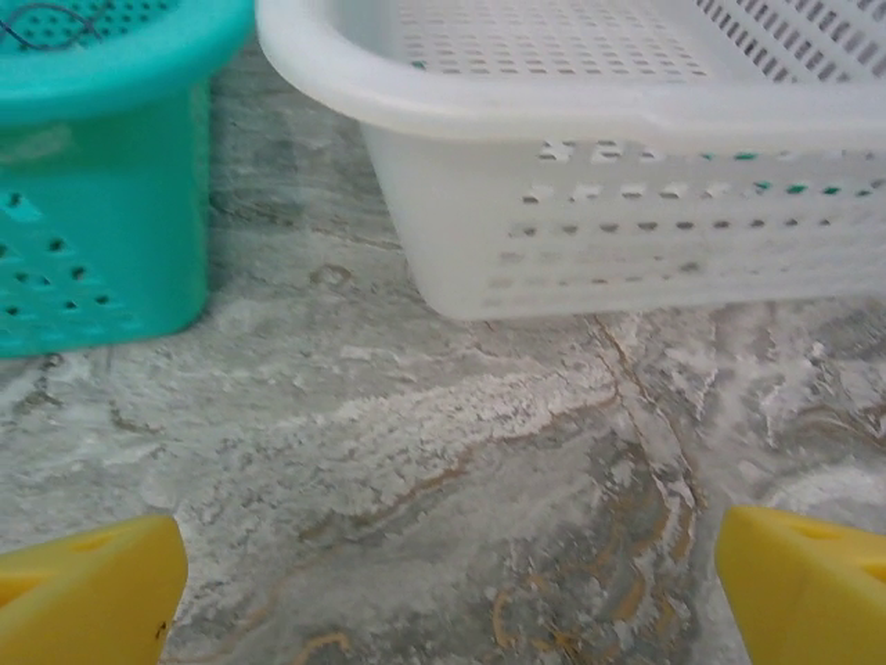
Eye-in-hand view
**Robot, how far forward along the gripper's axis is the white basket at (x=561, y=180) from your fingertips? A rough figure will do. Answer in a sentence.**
For the fingertips to be even with the white basket at (x=561, y=180), the arm must advance 4 cm.

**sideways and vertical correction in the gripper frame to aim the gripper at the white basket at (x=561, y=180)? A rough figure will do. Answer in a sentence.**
Move the gripper 2 cm to the right and 5 cm up.

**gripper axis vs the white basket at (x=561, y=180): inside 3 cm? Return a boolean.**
False

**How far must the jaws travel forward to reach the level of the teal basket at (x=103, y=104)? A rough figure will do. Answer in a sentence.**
Depth-wise, along the approach, the teal basket at (x=103, y=104) lies in front of the fingers by 2 cm.

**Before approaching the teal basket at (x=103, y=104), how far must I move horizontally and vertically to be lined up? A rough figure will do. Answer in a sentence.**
The sideways and vertical offset from the gripper's axis to the teal basket at (x=103, y=104) is 5 cm to the left and 7 cm up.

